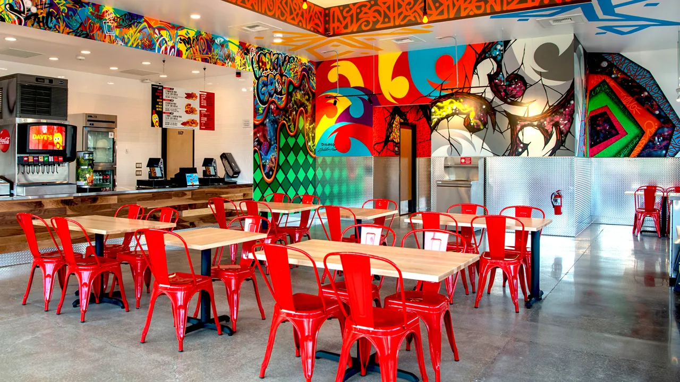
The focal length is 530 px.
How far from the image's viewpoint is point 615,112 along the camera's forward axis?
1110 cm

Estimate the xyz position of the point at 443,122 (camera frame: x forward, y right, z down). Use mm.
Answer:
(10555, 2056, -1358)

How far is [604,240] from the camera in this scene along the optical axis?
9.23 metres

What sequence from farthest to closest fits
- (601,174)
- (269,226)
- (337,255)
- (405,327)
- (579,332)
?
1. (601,174)
2. (269,226)
3. (579,332)
4. (337,255)
5. (405,327)

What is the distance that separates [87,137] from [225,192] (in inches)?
103

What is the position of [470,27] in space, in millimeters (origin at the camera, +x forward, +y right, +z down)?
(8883, 2184, -2744)

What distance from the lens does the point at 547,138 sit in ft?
31.5

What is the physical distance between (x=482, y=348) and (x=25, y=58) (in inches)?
328

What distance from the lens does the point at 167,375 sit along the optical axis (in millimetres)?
3445

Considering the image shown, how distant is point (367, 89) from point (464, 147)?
246cm

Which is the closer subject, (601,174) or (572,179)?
(572,179)

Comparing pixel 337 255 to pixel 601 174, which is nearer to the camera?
pixel 337 255

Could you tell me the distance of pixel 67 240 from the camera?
4594mm

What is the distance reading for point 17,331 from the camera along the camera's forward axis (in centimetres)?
430

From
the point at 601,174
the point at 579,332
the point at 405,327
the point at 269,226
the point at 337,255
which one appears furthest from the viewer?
the point at 601,174

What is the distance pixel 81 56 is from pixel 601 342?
826 cm

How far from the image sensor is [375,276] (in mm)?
6598

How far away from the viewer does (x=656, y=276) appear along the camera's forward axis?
6453 millimetres

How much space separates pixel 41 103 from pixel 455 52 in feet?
23.2

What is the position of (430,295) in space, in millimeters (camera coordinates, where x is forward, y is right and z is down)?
(3586, 609, 709)

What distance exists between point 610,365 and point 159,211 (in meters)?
6.51

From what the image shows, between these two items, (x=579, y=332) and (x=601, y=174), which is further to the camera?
(x=601, y=174)

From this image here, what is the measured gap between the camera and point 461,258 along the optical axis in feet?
11.8
